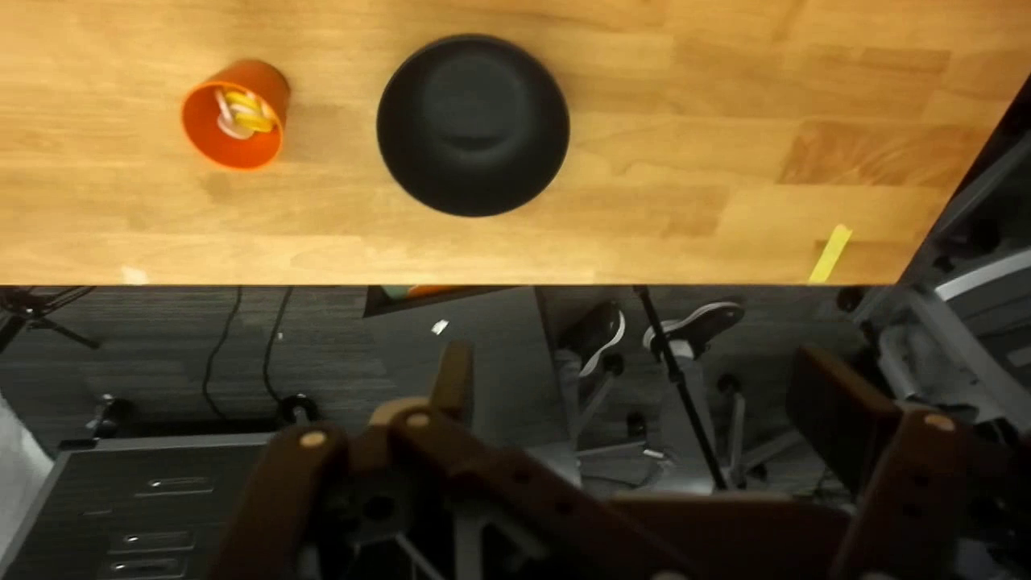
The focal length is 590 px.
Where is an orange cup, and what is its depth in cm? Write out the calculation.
Position in the image: (277, 89)
Edges: (225, 166), (242, 60)
Span in pixels = sqrt((242 - 225)**2 + (166 - 60)**2) = 107 px
Physical span ~ 9.1 cm
Distance = focal length * physical span / span in pixels = 590 * 9.1 / 107 = 50.2 cm
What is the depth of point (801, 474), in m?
2.412
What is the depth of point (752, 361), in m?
2.041
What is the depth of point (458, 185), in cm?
58.7
